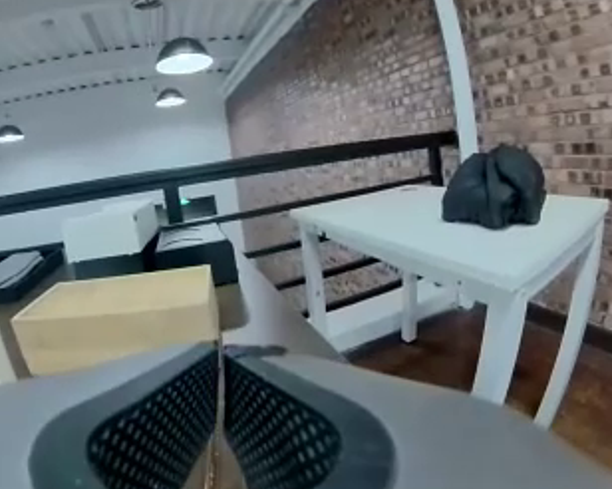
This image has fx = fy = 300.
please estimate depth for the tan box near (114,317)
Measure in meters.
0.274 m
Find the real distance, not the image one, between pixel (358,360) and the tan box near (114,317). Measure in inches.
59.2 in
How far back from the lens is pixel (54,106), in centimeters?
384.3 cm
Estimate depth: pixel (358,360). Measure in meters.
1.598 m
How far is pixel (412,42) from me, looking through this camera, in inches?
72.7 in
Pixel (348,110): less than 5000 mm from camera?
Yes
